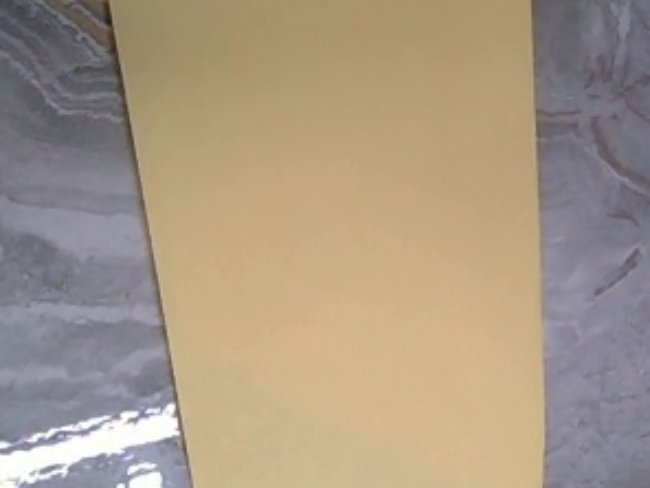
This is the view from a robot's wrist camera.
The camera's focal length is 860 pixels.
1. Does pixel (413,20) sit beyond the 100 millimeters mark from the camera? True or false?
True
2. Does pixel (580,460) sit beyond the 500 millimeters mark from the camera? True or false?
False
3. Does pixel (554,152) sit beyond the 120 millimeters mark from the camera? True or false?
True
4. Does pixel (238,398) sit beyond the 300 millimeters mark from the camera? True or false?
False
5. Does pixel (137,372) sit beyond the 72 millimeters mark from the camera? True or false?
True
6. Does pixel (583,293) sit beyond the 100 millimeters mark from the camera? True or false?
True
